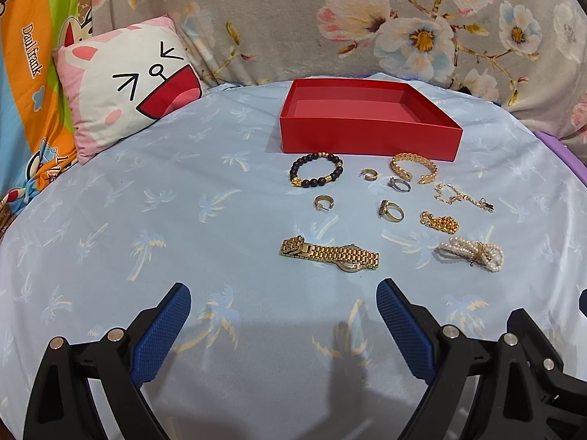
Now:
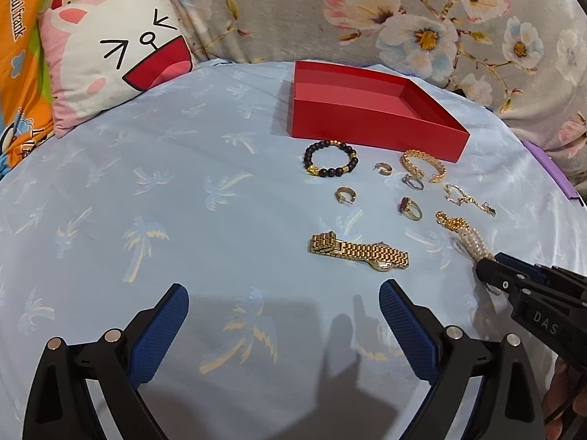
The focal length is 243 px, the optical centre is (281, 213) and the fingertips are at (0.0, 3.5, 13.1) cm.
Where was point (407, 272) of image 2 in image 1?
[377, 272]
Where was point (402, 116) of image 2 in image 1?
[391, 121]
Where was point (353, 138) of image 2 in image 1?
[342, 148]
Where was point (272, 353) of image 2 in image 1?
[234, 340]
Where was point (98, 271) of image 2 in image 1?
[109, 274]
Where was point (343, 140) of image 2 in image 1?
[331, 151]
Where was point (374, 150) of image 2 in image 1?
[364, 157]
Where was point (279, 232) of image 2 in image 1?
[256, 238]
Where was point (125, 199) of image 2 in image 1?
[134, 216]
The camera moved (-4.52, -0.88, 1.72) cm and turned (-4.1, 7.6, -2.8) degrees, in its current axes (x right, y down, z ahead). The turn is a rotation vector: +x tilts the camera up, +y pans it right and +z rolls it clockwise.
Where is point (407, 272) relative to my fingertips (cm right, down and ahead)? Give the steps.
Same point in image 1: (377, 272)
Lens distortion: too large to triangulate
Depth ≈ 15.4 cm
Right of the camera ≈ 9.0 cm
Down from the camera ≈ 4.2 cm
From the fingertips = (right, down, depth) - fingertips = (9.0, 4.2, 15.4) - (0.0, 3.5, 13.1) = (9.0, 0.7, 2.3) cm
Would closing now pinch that exact spot? no
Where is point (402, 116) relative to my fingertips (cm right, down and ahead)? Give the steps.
Same point in image 1: (391, 121)
Lens distortion: too large to triangulate
Depth ≈ 24.0 cm
Right of the camera ≈ 14.0 cm
Down from the camera ≈ -11.2 cm
From the fingertips = (right, down, depth) - fingertips = (14.0, -11.2, 24.0) - (0.0, 3.5, 13.1) = (14.0, -14.7, 10.9) cm
Would closing now pinch that exact spot? no
